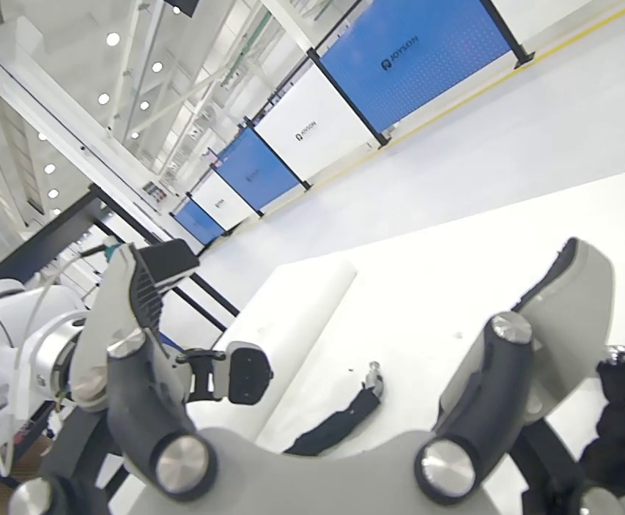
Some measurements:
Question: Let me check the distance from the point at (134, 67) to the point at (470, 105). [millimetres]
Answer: 4649 mm.

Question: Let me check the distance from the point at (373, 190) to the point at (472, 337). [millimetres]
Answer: 2616 mm.

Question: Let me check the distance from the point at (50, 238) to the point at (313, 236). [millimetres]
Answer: 2173 mm.

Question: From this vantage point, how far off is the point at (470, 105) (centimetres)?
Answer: 258 cm.

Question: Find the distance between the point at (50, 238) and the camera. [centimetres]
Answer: 102 cm.

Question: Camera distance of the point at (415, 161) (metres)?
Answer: 2.58 m.

